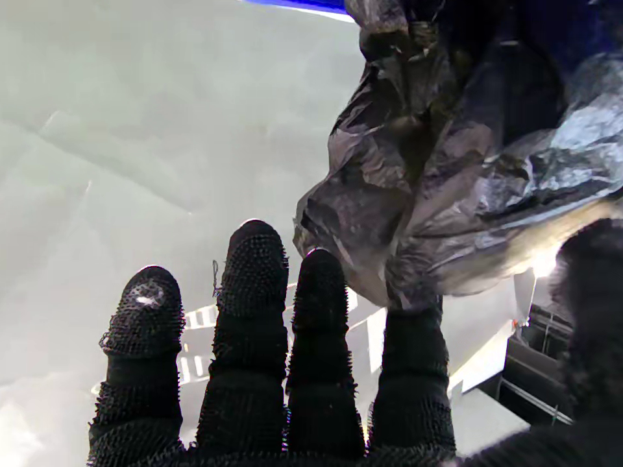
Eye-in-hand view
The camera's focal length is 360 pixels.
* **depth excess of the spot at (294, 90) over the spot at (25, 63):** 20 centimeters
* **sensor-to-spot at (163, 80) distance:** 46 centimeters
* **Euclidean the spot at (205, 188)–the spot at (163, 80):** 15 centimeters
